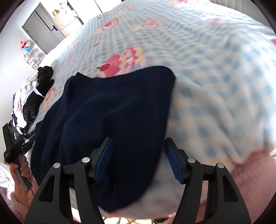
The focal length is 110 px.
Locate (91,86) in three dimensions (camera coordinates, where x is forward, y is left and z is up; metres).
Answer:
(0.209, 0.098, 0.056)

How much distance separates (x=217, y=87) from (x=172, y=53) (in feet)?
0.46

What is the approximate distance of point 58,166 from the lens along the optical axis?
2.40 inches

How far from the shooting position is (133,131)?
134 mm

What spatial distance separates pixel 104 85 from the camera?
0.20 metres

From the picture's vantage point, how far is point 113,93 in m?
0.17

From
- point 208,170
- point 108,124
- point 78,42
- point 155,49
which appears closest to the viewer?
point 208,170

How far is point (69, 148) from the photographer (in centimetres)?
14.2

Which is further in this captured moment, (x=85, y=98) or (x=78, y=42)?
(x=78, y=42)

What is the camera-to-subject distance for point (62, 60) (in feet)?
1.73

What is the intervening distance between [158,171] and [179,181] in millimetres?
53

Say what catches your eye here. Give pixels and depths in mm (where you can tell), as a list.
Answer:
- pink fluffy cover (255, 172)
- navy blue garment (111, 117): 147 mm
- blue-and-white checked bedspread (215, 72): 133 mm

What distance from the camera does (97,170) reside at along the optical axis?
0.07 m

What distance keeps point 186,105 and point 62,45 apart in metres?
1.21

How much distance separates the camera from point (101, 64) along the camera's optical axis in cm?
28.4

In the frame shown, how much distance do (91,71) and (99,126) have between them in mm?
216

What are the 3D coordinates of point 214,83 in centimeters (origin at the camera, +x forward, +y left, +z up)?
(12.7, -11.6, 4.5)

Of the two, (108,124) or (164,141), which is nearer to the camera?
(164,141)
